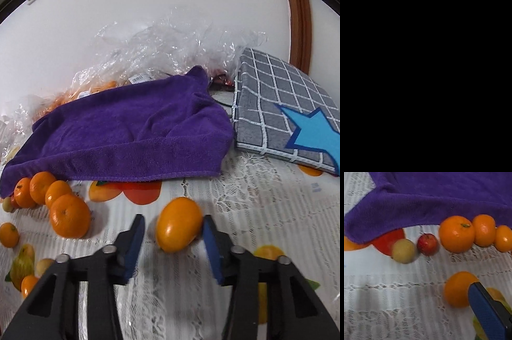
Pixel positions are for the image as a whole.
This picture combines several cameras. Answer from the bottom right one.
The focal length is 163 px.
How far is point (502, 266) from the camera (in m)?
0.178
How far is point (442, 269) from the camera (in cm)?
16.7
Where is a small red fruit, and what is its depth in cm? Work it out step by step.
Location: (428, 244)
Edge pixels: (420, 235), (434, 253)
Apparent size = √((434 − 420)² + (253 − 235)²) = 23 px
Actual size ≈ 2.4 cm
Distance = focal length × actual size ÷ apparent size = 163 × 2.4 ÷ 23 = 17.0 cm
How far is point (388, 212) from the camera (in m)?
0.179
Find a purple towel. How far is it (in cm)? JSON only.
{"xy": [447, 192], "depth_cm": 25.5}
